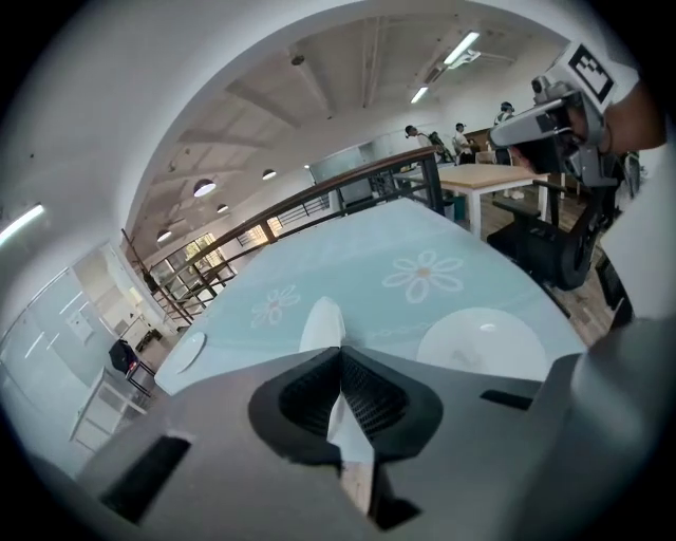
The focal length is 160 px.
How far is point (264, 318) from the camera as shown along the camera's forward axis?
0.365m

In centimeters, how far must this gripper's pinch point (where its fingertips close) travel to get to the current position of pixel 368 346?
12.4

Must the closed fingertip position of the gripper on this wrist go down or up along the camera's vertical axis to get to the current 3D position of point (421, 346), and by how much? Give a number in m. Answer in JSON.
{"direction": "down", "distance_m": 0.042}

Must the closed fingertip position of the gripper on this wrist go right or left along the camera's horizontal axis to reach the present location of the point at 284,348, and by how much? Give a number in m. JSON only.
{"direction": "left", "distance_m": 0.104}

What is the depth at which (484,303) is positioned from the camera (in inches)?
7.16

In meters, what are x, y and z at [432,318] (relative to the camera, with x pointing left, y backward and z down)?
(-0.137, -0.205, 0.072)

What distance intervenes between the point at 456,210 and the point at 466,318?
8.537 feet

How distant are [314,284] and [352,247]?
18.7cm

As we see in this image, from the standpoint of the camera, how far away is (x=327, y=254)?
55.5cm

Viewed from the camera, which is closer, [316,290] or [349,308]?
[349,308]

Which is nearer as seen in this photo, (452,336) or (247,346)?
(452,336)

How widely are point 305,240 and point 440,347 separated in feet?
2.533

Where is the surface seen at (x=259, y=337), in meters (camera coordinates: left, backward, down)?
(0.171, -0.313, 0.151)

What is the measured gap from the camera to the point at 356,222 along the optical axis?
75.2 centimetres

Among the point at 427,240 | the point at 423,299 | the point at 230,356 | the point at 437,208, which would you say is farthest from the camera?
the point at 437,208

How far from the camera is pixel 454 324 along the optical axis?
0.569ft

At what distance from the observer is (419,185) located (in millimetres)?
924

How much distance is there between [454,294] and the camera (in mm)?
221

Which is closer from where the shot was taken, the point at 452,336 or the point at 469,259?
the point at 452,336

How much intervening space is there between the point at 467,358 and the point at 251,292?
0.598 meters

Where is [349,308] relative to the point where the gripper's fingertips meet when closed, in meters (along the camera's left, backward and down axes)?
(-0.014, -0.185, 0.020)

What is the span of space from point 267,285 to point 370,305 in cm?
38.4

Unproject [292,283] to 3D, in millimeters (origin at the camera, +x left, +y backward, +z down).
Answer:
(136, -466, 44)

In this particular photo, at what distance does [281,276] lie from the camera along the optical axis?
545 millimetres

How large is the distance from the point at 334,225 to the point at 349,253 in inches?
16.48

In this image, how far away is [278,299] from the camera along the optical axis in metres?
0.417

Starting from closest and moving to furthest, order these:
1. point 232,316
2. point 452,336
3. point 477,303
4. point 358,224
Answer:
1. point 452,336
2. point 477,303
3. point 232,316
4. point 358,224
